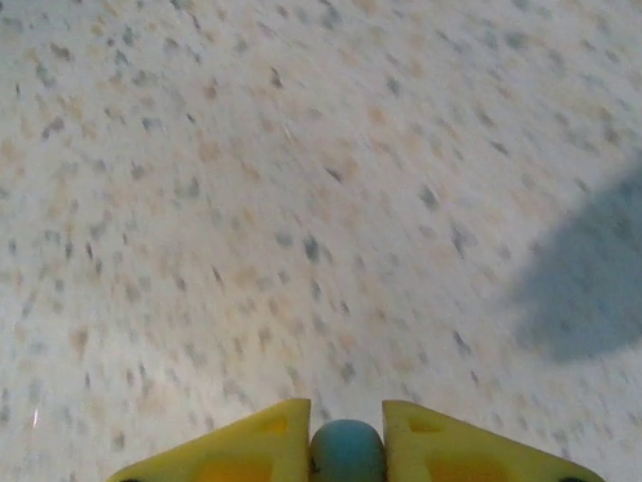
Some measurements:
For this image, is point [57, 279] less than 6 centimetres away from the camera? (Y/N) N.
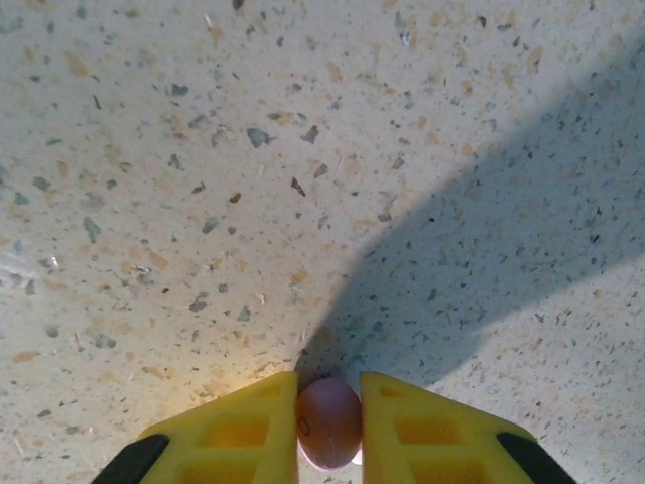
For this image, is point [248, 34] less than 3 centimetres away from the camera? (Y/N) N.
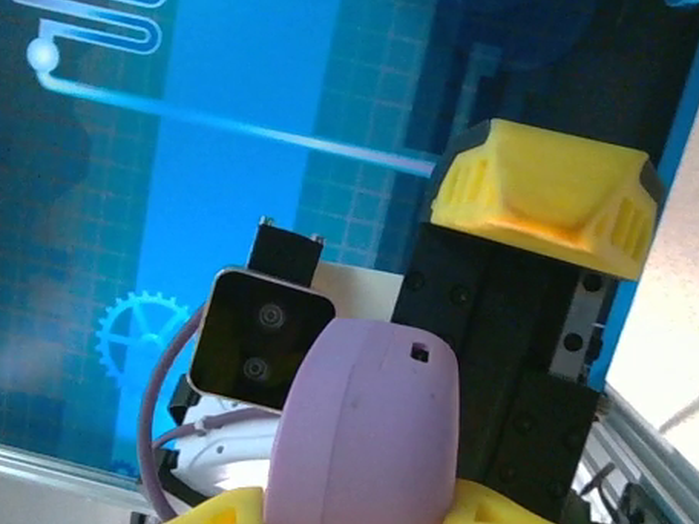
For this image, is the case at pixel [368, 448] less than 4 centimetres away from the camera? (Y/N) N.
